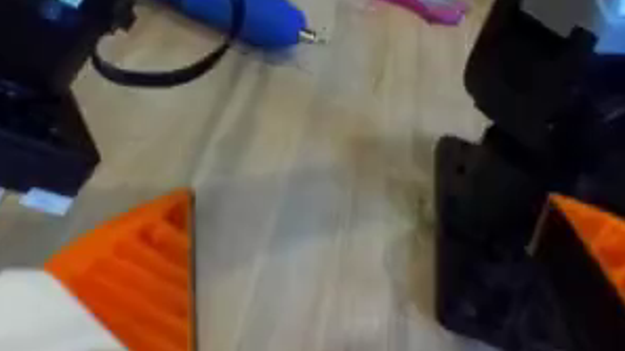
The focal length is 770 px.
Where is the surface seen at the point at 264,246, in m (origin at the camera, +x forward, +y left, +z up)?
(0.439, 0.028, -0.041)

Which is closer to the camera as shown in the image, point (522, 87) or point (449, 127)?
point (522, 87)

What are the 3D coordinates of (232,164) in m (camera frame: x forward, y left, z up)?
(0.497, 0.052, 0.007)

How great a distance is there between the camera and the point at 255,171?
0.498 meters

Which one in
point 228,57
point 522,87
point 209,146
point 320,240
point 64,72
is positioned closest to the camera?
point 64,72

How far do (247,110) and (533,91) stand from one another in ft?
0.701

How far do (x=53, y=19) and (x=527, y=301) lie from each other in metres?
0.304

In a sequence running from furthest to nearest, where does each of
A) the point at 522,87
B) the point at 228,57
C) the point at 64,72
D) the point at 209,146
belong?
1. the point at 228,57
2. the point at 209,146
3. the point at 522,87
4. the point at 64,72

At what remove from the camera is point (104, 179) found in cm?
44.5

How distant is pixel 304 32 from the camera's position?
2.267 ft

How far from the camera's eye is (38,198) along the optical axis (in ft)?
0.825

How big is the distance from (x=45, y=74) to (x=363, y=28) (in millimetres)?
515

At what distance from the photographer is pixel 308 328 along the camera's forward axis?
397 millimetres

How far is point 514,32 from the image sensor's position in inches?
16.93

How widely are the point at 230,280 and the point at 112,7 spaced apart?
19.2cm

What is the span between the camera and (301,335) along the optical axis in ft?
1.290

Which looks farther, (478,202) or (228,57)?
(228,57)

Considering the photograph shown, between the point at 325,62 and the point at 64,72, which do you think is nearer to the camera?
the point at 64,72

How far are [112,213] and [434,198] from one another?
0.223 meters

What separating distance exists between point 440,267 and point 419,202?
0.078 meters

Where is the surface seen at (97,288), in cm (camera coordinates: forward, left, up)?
(12.5, 3.6, -1.9)

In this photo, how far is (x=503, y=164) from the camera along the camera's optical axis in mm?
447

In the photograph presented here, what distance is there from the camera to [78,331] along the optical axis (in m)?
0.113
